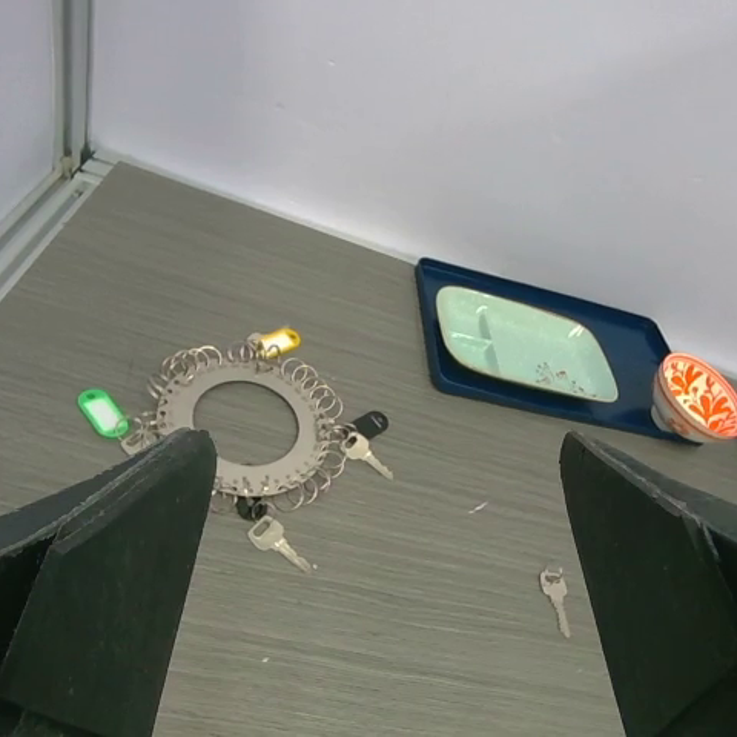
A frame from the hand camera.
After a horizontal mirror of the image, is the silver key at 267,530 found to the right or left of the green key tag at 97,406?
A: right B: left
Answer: B
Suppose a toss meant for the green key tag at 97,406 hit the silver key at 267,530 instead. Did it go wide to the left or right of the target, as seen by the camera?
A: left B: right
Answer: B
